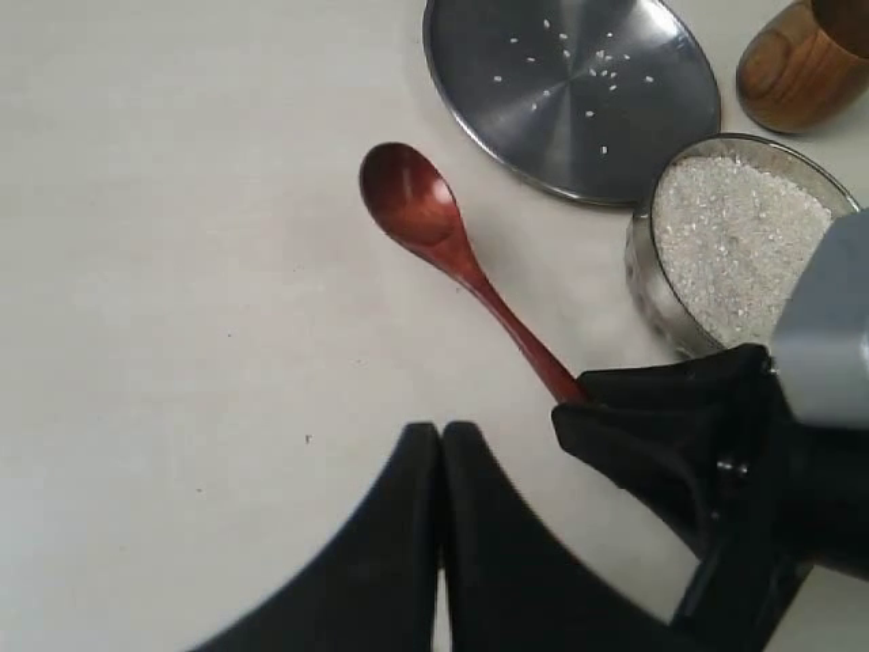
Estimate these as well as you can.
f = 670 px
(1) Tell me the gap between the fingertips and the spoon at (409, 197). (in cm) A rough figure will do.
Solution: Approximately 21 centimetres
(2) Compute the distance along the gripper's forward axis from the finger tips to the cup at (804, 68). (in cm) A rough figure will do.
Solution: Approximately 33 centimetres
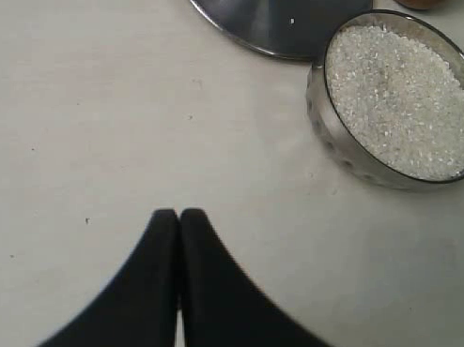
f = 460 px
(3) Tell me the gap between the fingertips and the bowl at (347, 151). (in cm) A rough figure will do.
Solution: Approximately 23 centimetres
